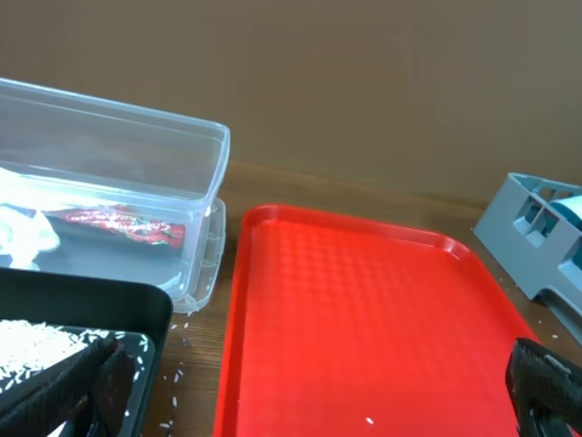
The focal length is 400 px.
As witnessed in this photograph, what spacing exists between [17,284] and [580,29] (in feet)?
2.376

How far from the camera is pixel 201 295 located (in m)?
0.340

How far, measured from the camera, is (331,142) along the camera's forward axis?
1.970 ft

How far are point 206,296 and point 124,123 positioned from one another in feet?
0.659

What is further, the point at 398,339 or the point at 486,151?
the point at 486,151

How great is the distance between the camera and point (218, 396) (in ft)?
0.830

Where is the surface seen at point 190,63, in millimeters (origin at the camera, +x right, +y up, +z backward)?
(-132, 206, -535)

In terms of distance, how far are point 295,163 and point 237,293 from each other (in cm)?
31.2

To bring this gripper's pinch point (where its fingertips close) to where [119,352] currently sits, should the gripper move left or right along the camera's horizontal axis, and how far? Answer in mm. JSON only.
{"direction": "left", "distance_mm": 46}

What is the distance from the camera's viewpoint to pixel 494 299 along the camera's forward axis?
0.427 metres

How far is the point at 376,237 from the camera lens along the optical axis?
0.500 metres

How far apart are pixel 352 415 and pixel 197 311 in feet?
0.481

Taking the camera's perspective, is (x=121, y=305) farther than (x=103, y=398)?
Yes

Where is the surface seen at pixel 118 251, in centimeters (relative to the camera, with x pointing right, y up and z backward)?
(-15.6, -3.0, -37.0)

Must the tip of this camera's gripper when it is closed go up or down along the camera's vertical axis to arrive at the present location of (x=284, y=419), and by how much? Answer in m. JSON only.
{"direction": "down", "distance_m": 0.100}

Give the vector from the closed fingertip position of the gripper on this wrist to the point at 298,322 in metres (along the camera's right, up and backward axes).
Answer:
(0.001, -0.056, -0.248)

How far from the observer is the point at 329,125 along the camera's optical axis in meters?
0.587

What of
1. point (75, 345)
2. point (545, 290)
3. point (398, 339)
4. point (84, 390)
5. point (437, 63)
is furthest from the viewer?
point (437, 63)

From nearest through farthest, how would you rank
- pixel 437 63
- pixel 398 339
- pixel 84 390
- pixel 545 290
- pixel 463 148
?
1. pixel 84 390
2. pixel 398 339
3. pixel 545 290
4. pixel 437 63
5. pixel 463 148

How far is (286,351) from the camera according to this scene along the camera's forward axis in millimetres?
312

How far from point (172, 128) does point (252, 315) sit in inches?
8.19

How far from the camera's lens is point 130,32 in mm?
513

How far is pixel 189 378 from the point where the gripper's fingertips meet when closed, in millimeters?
211

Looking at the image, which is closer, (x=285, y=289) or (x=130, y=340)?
(x=130, y=340)

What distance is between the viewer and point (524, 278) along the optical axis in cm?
46.4

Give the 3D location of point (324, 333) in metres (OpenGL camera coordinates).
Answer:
(0.029, -0.099, -0.337)

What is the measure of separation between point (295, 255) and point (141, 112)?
0.700 feet
